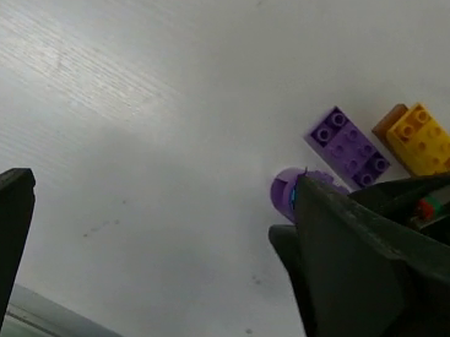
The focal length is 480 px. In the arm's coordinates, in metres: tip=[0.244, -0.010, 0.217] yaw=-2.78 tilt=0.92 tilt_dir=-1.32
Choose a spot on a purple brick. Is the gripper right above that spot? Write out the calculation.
Purple brick: at (336, 139)
Going straight down, the gripper lands at: (131, 161)
Error right in the picture ≈ 0.150 m
Error up in the picture ≈ 0.017 m
Picture right, in the arm's axes = (cos(yaw), sin(yaw)) = (cos(-2.78), sin(-2.78)) = (-0.935, -0.354)
Picture up, in the arm's axes = (-sin(yaw), cos(yaw)) = (0.354, -0.935)
Move = error right · picture right + error up · picture up = 0.150 · (-0.935, -0.354) + 0.017 · (0.354, -0.935) = (-0.134, -0.069) m
Target = tip + move = (0.244, -0.010) + (-0.134, -0.069) = (0.110, -0.079) m
Distance to move = √((-0.134)² + (-0.069)²) = 0.151 m
Lined up (within 0.02 m)? 0.151 ≥ 0.02, so no
